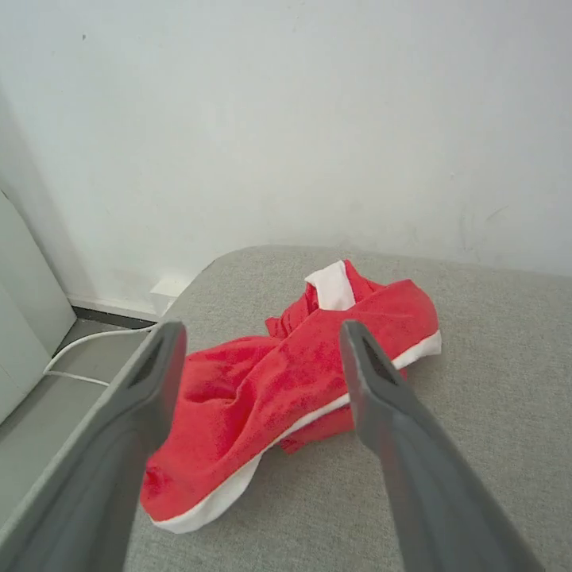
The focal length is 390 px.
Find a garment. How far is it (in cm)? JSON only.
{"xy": [264, 398], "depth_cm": 20.2}
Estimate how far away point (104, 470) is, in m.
0.064
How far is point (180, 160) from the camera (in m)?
0.607
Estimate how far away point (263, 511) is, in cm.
22.3
